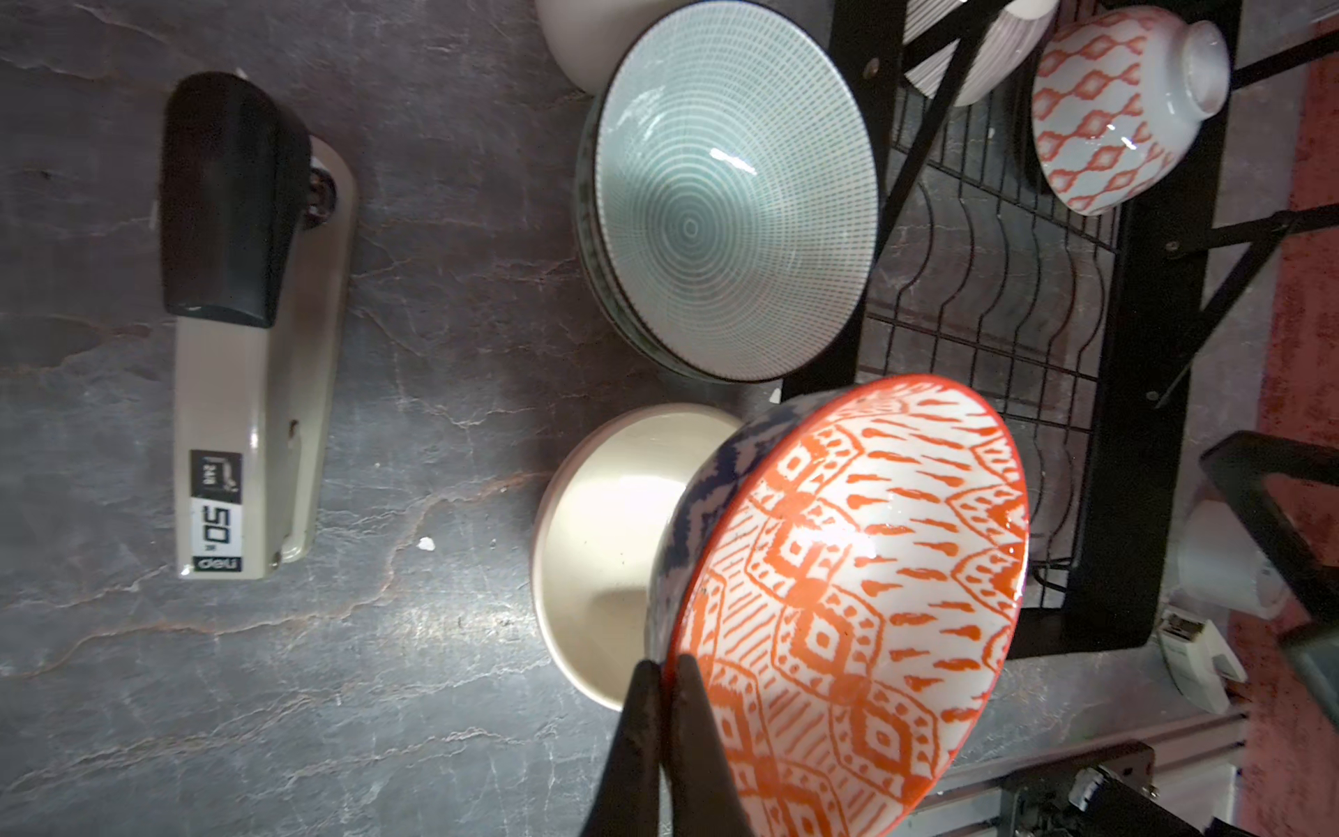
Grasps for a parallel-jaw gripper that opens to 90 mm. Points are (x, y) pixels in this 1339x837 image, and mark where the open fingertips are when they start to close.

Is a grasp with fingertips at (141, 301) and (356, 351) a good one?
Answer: Yes

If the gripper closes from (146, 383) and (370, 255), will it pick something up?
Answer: Yes

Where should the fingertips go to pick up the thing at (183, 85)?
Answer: [[131, 368], [376, 297]]

